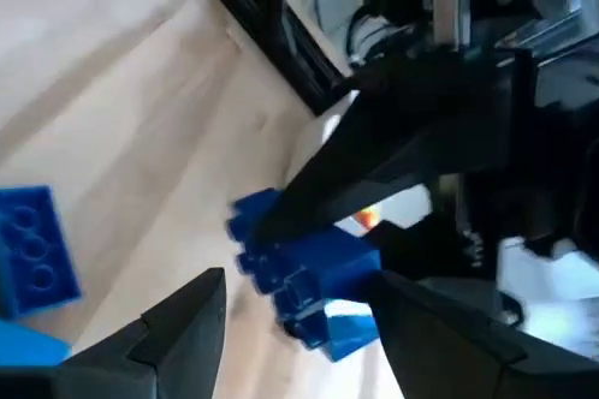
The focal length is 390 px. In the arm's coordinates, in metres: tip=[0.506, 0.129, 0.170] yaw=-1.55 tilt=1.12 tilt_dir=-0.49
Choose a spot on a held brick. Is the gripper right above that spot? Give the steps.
Held brick: at (300, 271)
Going straight down, the gripper lands at: (309, 284)
Gap right in the picture ≈ -0.003 m
Gap up in the picture ≈ 0.004 m
Picture right, in the arm's axes = (cos(yaw), sin(yaw)) = (cos(-1.55), sin(-1.55)) = (0.021, -1.000)
Picture up, in the arm's axes = (-sin(yaw), cos(yaw)) = (1.000, 0.021)
Move = gap right * picture right + gap up * picture up = -0.003 * (0.021, -1.000) + 0.004 * (1.000, 0.021) = (0.004, 0.003) m
Goal = tip + move = (0.506, 0.129) + (0.004, 0.003) = (0.510, 0.132) m
Length of the move = sqrt(0.004^2 + 0.003^2) = 0.005 m
Lined up (within 0.02 m)? 0.005 < 0.02, so yes
